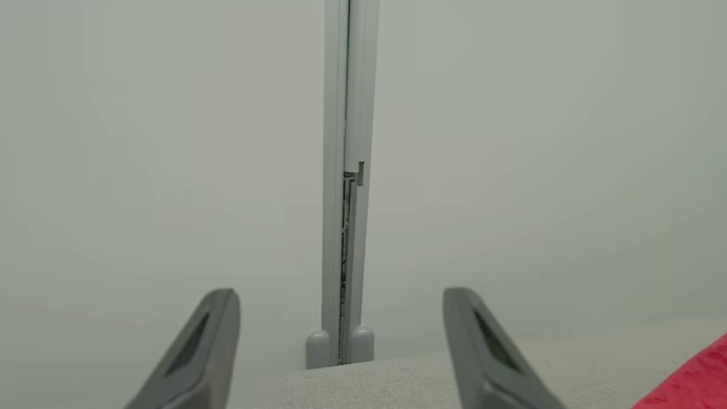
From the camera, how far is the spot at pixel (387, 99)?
0.729 m or so.
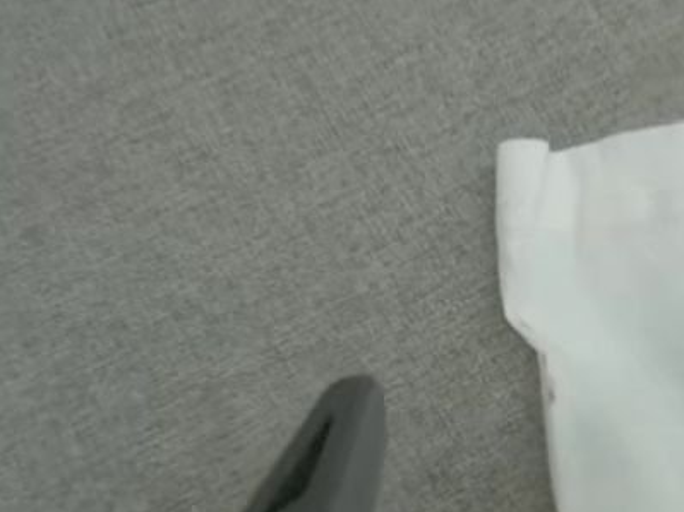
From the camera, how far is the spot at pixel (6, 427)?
0.160 m or so.
